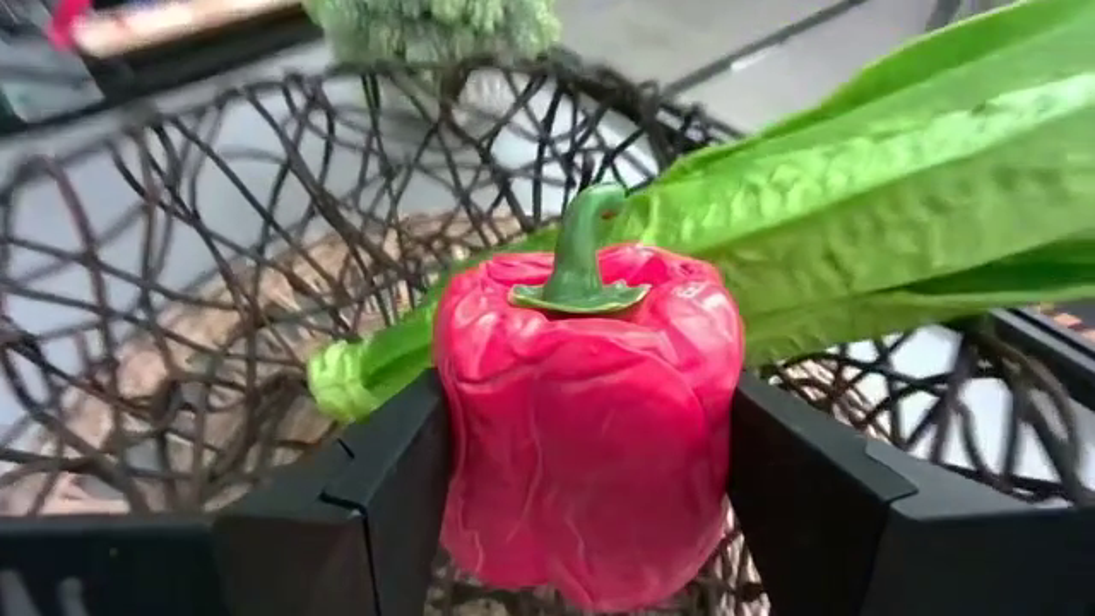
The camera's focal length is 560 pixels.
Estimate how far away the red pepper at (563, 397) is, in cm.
9.0
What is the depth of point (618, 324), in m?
0.088
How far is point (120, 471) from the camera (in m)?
0.195
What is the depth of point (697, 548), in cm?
9.4
